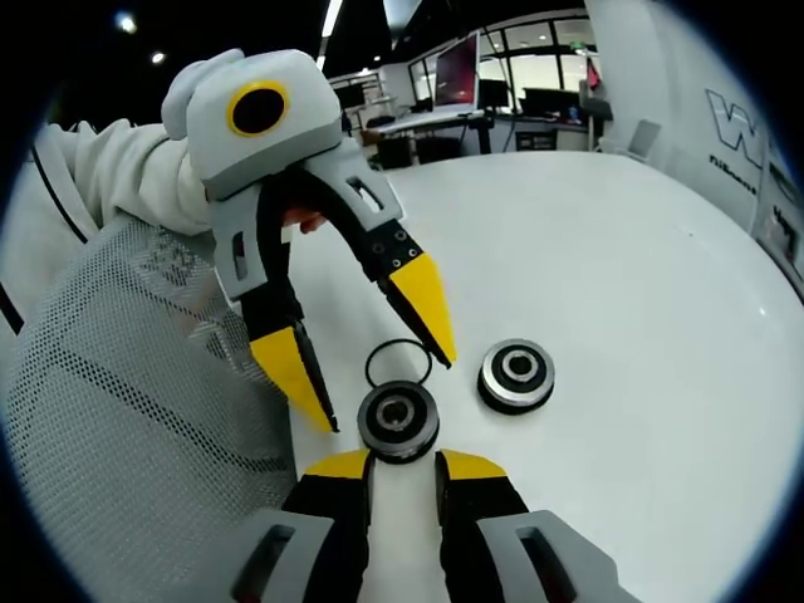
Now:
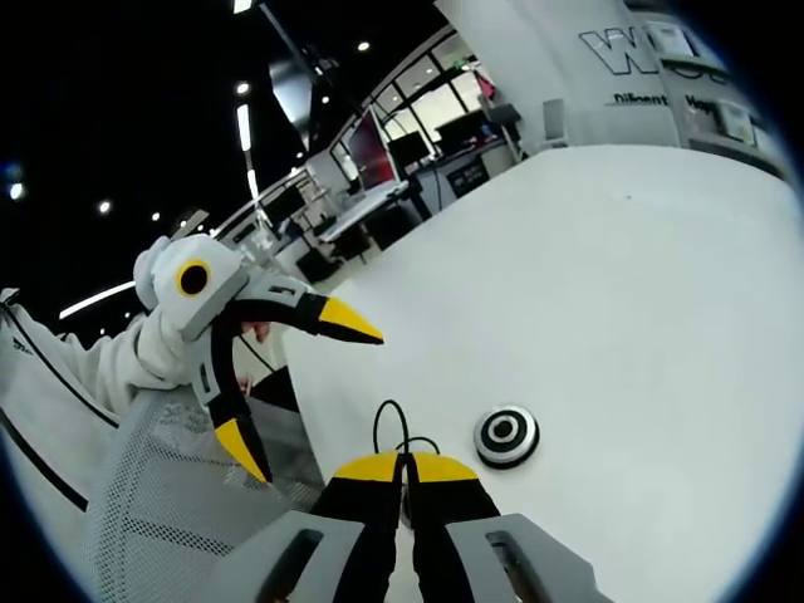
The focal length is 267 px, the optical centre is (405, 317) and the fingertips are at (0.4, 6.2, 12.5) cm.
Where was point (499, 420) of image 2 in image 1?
[518, 353]
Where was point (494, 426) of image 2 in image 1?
[510, 358]
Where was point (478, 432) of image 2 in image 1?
[489, 358]
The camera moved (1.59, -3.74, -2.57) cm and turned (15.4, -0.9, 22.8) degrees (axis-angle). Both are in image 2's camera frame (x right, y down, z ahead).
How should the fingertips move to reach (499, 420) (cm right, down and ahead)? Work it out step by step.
Same point in image 1: (518, 353)
Lens distortion: small
With the camera's turn undone = (518, 353) rotated by (-15.4, 0.9, -22.8) degrees = (549, 377)
Disparity in x = 549 - 499 = 50 px
Pixels from centre = 549 - 405 = 144 px
Depth = (focal length * move right - pixels from centre * move ahead) / disparity = (267 * 1.59 - 144 * (-2.57)) / 50 = (424.53 - (-370.08)) / 50 = 794.61 / 50 = 15.9 cm
Right of the camera ~ 6.2 cm
Down from the camera ~ 6.8 cm
Offset = (right, down, depth) - fingertips = (6.2, 6.8, 15.9) - (0.4, 6.2, 12.5) = (5.8, 0.6, 3.4) cm
Between the fingers? no
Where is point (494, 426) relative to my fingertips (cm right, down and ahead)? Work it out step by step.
Same point in image 1: (510, 358)
Lens distortion: small
With the camera's turn undone = (510, 358) rotated by (-15.4, 0.9, -22.8) degrees = (544, 385)
Disparity in x = 544 - 494 = 50 px
Pixels from centre = 544 - 405 = 139 px
Depth = (focal length * move right - pixels from centre * move ahead) / disparity = (267 * 1.59 - 139 * (-2.57)) / 50 = (424.53 - (-357.23)) / 50 = 781.76 / 50 = 15.6 cm
Right of the camera ~ 5.7 cm
Down from the camera ~ 7.1 cm
Offset = (right, down, depth) - fingertips = (5.7, 7.1, 15.6) - (0.4, 6.2, 12.5) = (5.3, 0.9, 3.1) cm
Between the fingers? no
